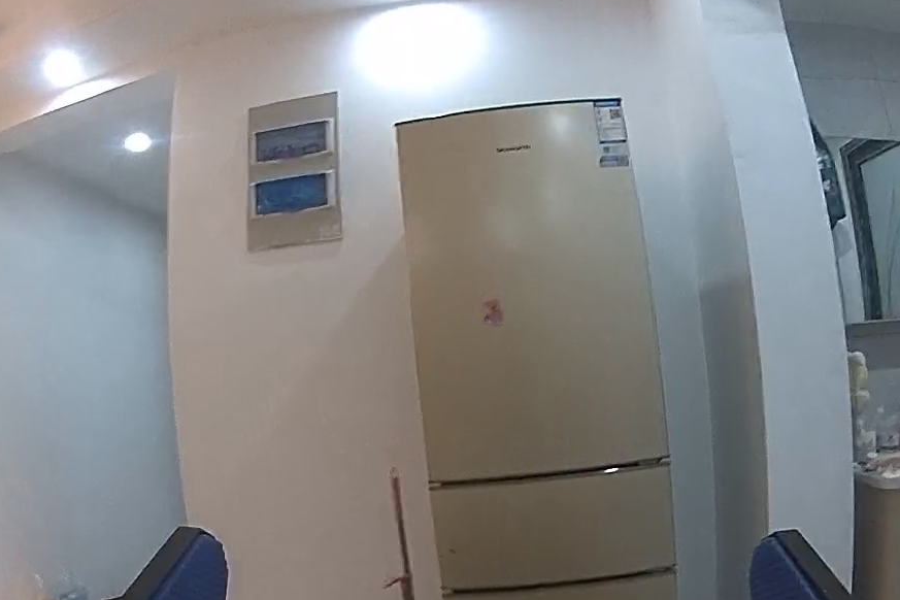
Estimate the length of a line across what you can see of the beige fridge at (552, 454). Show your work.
True size ≈ 51.3 cm
Edges: (428, 467), (666, 443)
Size in pixels = √((666 - 428)² + (467 - 443)²) = 239 px
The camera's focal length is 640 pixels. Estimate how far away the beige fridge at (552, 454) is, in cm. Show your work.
Distance = focal length · true size / size in pixels = 640 · 51.3 / 239 = 137.4 cm
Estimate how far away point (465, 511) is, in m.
1.332
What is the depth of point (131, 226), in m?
3.405
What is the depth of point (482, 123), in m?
1.371
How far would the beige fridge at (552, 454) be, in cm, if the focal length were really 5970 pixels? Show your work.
Distance = focal length · true size / size in pixels = 5970 · 51.3 / 239 = 1281.4 cm
